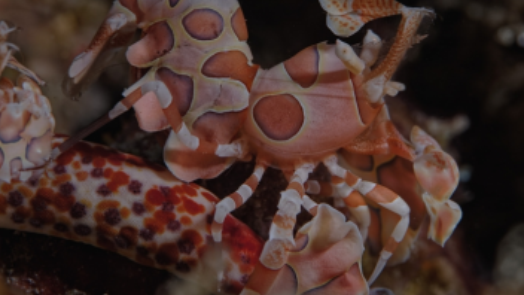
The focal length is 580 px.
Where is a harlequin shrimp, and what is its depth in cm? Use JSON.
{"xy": [271, 108], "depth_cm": 5.7}
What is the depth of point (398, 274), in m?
0.069
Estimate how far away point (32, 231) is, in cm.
5.6
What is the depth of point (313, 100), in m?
0.057
